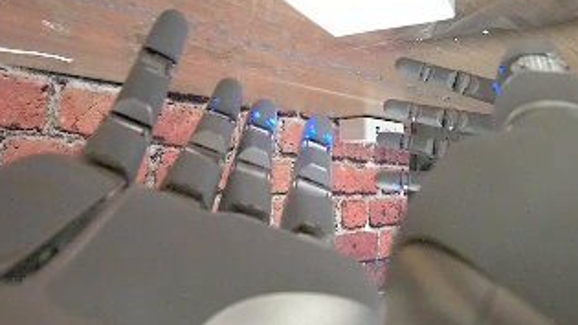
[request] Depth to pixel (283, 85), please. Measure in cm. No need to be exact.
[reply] I'd say 55 cm.
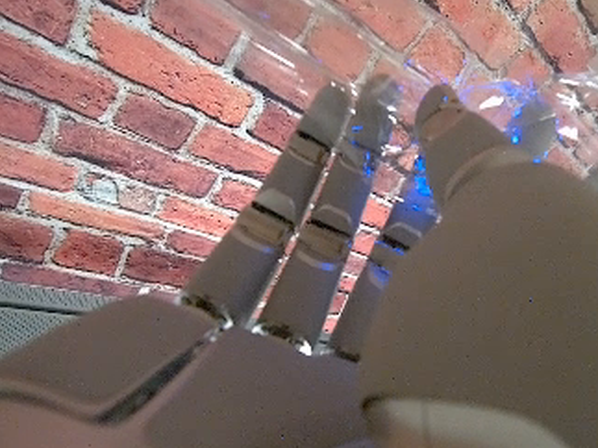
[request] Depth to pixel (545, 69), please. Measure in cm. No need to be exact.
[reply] I'd say 62 cm.
